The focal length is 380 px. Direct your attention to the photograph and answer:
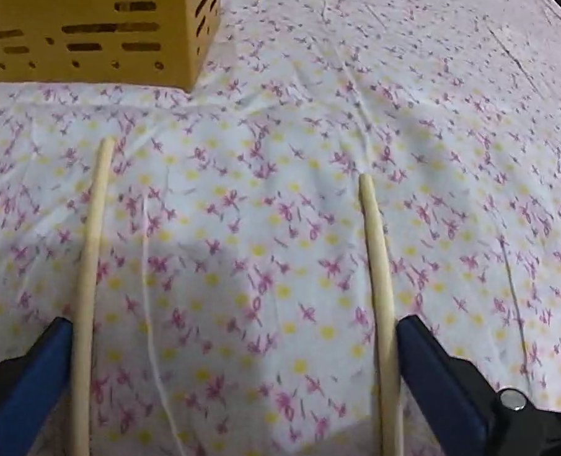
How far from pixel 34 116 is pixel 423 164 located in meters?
0.178

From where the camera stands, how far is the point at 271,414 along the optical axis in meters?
0.099

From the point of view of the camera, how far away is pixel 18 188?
12.6 centimetres

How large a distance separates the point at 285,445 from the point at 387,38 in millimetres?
215

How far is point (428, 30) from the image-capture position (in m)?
0.220

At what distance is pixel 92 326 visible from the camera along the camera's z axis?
105mm

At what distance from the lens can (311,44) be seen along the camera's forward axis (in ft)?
0.627

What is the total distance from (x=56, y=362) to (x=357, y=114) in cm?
15.2

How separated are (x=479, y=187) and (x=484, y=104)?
0.064m

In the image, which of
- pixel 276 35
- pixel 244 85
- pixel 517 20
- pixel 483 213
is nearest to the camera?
pixel 483 213

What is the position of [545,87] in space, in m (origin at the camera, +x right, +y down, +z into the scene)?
(0.190, -0.093, 0.206)

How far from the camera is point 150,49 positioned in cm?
15.0

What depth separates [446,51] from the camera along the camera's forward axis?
0.205 metres

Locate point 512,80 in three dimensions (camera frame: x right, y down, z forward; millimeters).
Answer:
(154, -91, 201)

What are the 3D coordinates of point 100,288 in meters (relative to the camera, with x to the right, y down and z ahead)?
(-0.057, 0.020, 0.112)

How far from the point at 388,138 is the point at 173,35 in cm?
10.3

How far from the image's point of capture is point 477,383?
7.9 centimetres

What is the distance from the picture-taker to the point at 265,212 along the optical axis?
134mm

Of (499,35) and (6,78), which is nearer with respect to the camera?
(6,78)

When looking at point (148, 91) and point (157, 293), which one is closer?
point (157, 293)

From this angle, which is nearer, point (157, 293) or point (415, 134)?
point (157, 293)

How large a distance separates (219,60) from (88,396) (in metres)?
0.161

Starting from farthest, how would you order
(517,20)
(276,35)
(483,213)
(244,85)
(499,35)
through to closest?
(517,20)
(499,35)
(276,35)
(244,85)
(483,213)
